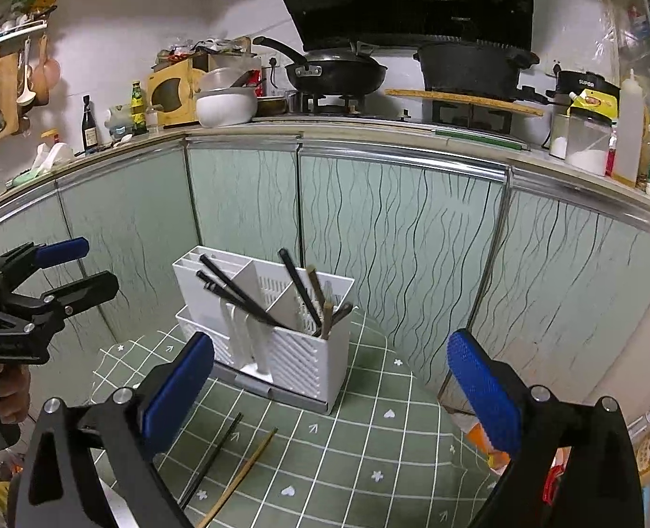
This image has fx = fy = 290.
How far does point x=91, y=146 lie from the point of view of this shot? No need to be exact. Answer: 0.87 metres
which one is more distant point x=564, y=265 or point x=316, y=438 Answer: Point x=564, y=265
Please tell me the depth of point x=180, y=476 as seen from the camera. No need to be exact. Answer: 0.27 metres
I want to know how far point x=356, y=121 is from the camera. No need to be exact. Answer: 0.60 metres
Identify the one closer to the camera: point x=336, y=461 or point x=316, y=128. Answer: Point x=336, y=461
